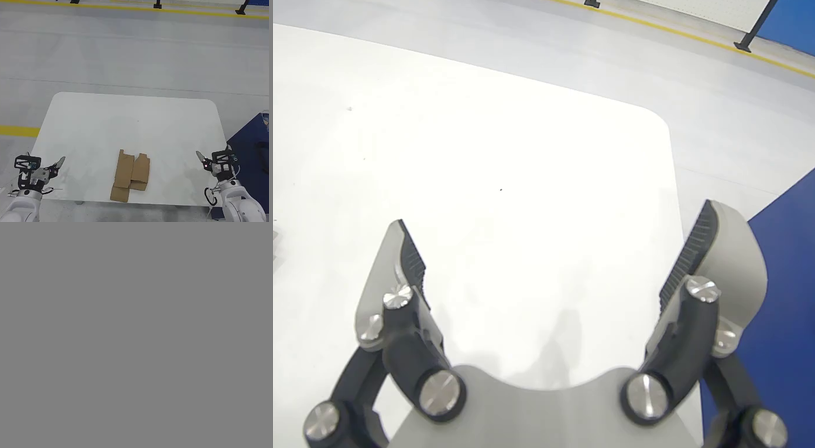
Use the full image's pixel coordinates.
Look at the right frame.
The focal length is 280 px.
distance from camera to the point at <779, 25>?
230.9 cm.

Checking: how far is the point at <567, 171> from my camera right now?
38.2 cm.

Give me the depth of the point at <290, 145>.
32.6 cm.

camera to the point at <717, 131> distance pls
178.9 cm.

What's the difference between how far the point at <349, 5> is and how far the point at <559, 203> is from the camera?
158.3 cm.

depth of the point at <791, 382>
22.5 cm.

